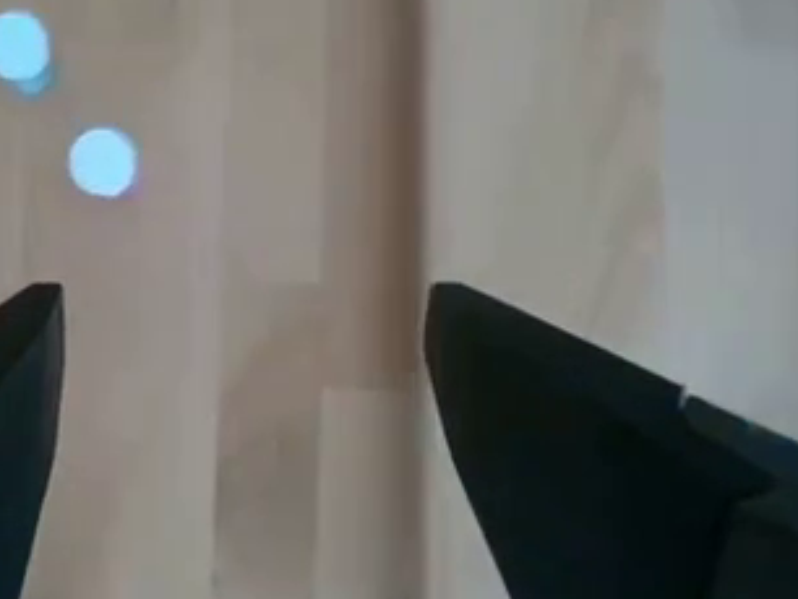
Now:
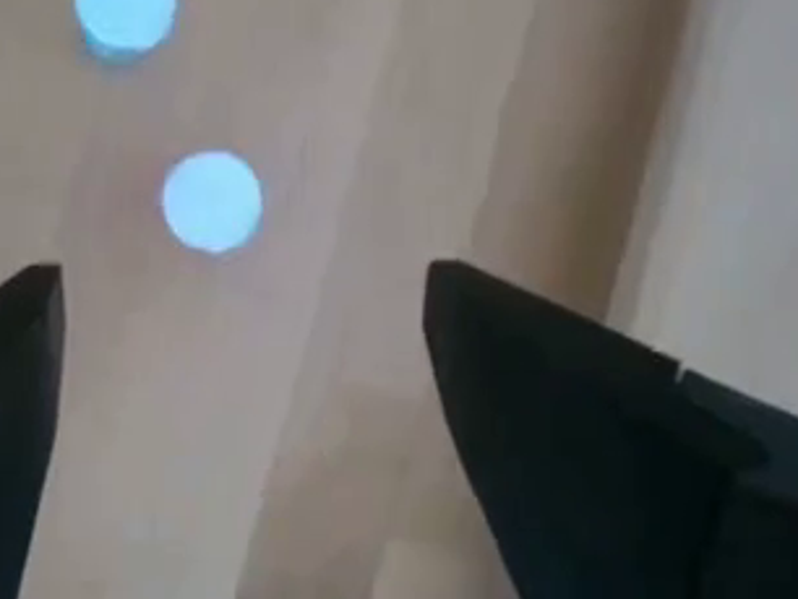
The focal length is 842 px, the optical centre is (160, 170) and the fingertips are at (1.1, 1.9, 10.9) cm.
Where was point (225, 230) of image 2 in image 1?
[116, 179]
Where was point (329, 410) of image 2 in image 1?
[250, 304]
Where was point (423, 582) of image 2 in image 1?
[357, 416]
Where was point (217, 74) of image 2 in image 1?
[103, 80]
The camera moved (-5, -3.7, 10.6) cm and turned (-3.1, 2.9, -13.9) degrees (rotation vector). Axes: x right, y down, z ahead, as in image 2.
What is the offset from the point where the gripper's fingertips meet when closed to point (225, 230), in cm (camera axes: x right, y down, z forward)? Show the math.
Match in image 1: (116, 179)
Lens distortion: small
With the camera's turn undone = (116, 179) rotated by (3.1, -2.9, 13.9) degrees = (78, 118)
Disparity in x = 78 - 225 = -147 px
Pixels from centre = 78 - 160 = -82 px
Depth = (focal length * move right - pixels from centre * move ahead) / disparity = (842 * (-5) - (-82) * 10.6) / (-147) = (-4210 - (-869.2)) / (-147) = -3340.8 / (-147) = 22.7 cm
Right of the camera = (x - centre x) * depth / focal length = (225 - 160) * 22.7 / 842 = 1.8 cm
Down from the camera = (y - centre y) * depth / focal length = (230 - 170) * 22.7 / 842 = 1.6 cm
Offset = (right, down, depth) - fingertips = (1.8, 1.6, 22.7) - (1.1, 1.9, 10.9) = (0.7, -0.3, 11.8) cm
Is that point where the fingertips would close? no
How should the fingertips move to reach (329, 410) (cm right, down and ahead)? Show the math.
Match in image 1: (250, 304)
Lens distortion: small
With the camera's turn undone = (250, 304) rotated by (3.1, -2.9, 13.9) degrees = (178, 270)
Disparity in x = 178 - 329 = -151 px
Pixels from centre = 178 - 160 = 18 px
Depth = (focal length * move right - pixels from centre * move ahead) / disparity = (842 * (-5) - 18 * 10.6) / (-151) = (-4210 - 190.8) / (-151) = -4400.8 / (-151) = 29.1 cm
Right of the camera = (x - centre x) * depth / focal length = (329 - 160) * 29.1 / 842 = 5.8 cm
Down from the camera = (y - centre y) * depth / focal length = (410 - 170) * 29.1 / 842 = 8.3 cm
Offset = (right, down, depth) - fingertips = (5.8, 8.3, 29.1) - (1.1, 1.9, 10.9) = (4.7, 6.4, 18.2) cm
Is that point where the fingertips would close? no
